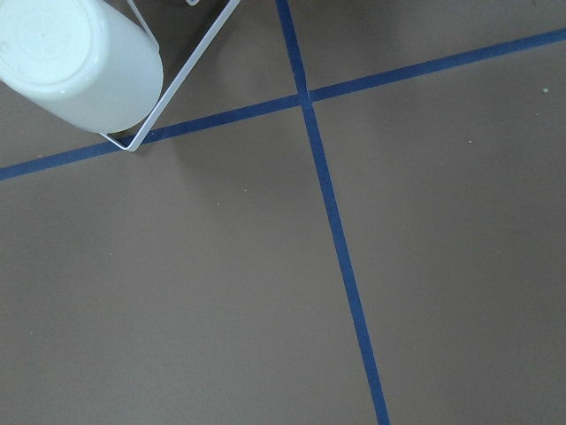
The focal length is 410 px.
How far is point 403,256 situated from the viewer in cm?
35.1

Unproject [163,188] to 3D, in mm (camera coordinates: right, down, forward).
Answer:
(-102, -23, 351)

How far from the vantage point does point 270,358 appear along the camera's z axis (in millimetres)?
355

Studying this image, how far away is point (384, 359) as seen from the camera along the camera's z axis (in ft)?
1.161

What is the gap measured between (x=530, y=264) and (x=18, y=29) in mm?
389

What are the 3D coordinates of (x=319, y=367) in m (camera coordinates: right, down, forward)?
(0.031, 0.131, 0.355)

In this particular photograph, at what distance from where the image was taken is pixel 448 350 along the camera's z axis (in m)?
0.353

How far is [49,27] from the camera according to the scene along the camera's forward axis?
0.182 metres

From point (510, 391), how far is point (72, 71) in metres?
0.401

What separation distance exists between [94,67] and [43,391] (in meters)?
0.305

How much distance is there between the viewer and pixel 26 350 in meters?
0.357

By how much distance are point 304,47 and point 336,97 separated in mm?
50

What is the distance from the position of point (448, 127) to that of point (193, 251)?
9.47 inches

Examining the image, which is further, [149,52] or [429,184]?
[429,184]

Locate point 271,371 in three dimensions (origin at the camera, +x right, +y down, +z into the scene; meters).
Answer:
(-0.011, 0.135, 0.355)

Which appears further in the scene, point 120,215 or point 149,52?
point 120,215

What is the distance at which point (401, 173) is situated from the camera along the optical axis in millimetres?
348

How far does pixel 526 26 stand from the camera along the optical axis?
343mm

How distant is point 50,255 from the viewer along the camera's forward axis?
354 millimetres

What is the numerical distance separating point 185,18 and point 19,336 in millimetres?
308
